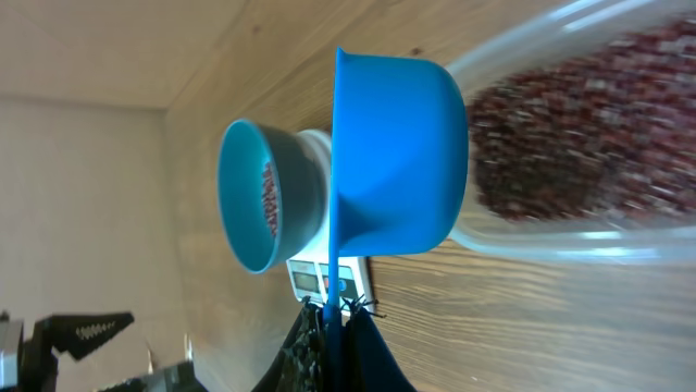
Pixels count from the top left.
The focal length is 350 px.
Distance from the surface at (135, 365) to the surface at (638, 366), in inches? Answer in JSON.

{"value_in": 46.2}

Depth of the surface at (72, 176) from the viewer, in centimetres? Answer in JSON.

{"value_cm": 92.1}

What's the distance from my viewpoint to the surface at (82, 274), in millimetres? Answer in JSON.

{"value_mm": 922}

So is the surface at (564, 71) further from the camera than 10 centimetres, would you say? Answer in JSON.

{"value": true}

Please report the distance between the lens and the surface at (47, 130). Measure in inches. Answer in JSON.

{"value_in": 35.2}

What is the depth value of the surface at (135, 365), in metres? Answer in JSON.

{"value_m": 1.001}

